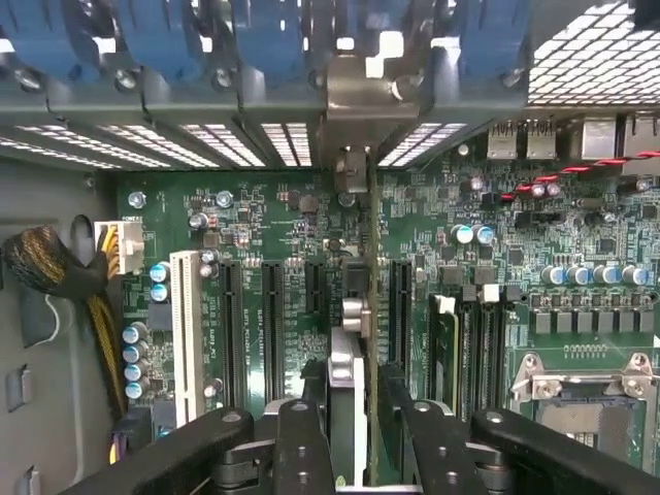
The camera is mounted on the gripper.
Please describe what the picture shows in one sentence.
The picture shows a black robotic gripper positioned over the inside of an open computer chassis, with a green circuit board, expansion slots, cables and blue parts along the top.
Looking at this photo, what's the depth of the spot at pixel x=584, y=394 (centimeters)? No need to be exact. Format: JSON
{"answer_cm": 20}
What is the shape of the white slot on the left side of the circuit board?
The white slot is a long, narrow rectangle.
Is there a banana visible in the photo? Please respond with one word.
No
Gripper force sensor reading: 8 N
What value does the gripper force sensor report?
The gripper force sensor reports a value of 8 N.
